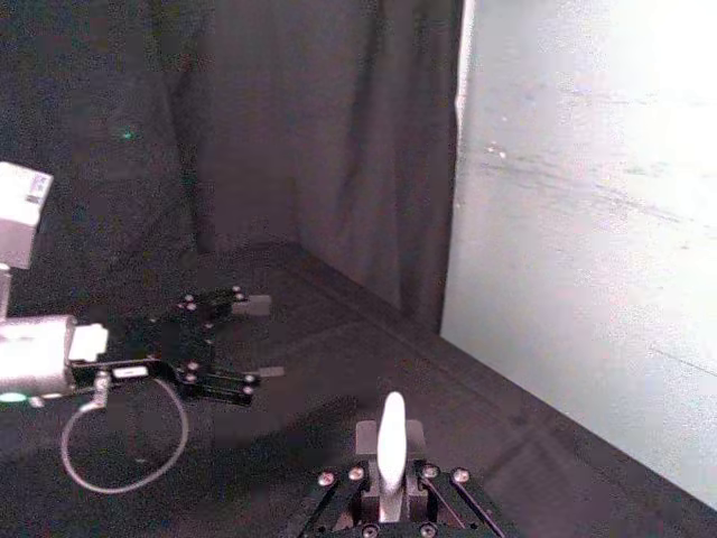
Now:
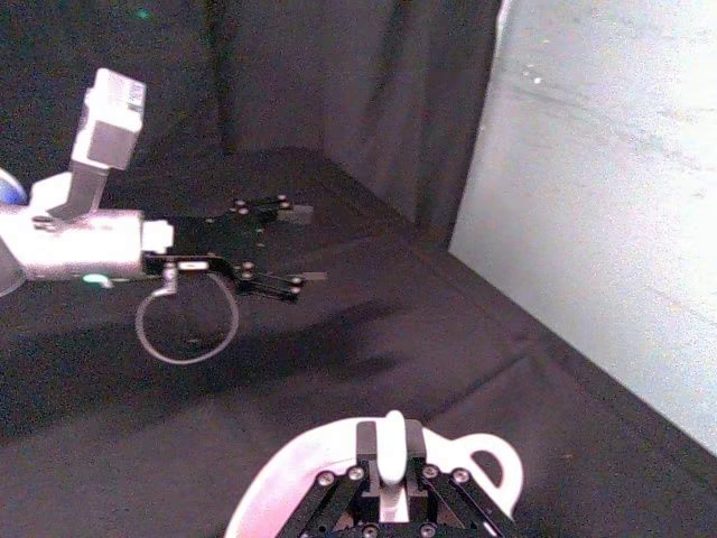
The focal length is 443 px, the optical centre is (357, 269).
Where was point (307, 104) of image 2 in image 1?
[279, 199]
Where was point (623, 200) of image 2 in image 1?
[609, 261]
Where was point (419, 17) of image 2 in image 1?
[380, 109]
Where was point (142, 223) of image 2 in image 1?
[73, 330]
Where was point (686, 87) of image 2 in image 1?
[645, 145]
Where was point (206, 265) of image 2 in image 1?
[146, 370]
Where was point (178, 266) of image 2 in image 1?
[113, 374]
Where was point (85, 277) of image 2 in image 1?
[2, 397]
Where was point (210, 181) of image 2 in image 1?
[180, 281]
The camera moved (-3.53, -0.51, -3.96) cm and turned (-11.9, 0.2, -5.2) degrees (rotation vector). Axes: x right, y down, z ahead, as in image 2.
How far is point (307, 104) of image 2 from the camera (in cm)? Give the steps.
In image 1: (279, 199)
Lens distortion: small
Corrected for the turn = (279, 199) rotated by (11.9, -0.2, 5.2) degrees = (284, 93)
Disparity in x = 284 − 307 = -23 px
Pixels from centre = 284 − 357 = -73 px
Depth = (focal length × move right − pixels from centre × move ahead) ÷ disparity = (443 × (-3.53) − (-73) × (-3.96)) ÷ (-23) = (-1563.79 − 289.08) ÷ (-23) = -1852.87 ÷ (-23) = 80.6 cm
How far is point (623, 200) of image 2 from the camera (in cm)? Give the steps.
In image 1: (609, 261)
Lens distortion: small
Corrected for the turn = (609, 261) rotated by (11.9, -0.2, 5.2) degrees = (616, 191)
Disparity in y = 191 − 200 = -9 px, too small to triangulate
Depth ≈ 69.3 cm
